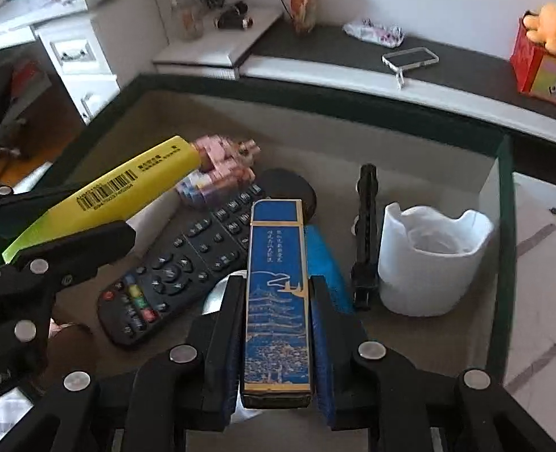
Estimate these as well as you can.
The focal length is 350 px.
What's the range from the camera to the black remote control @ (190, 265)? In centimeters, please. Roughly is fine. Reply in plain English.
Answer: Depth: 19 centimetres.
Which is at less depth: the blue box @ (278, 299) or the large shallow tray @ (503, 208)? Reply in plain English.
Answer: That would be the blue box.
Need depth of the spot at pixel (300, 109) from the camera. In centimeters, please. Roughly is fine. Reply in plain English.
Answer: About 22 centimetres from the camera.
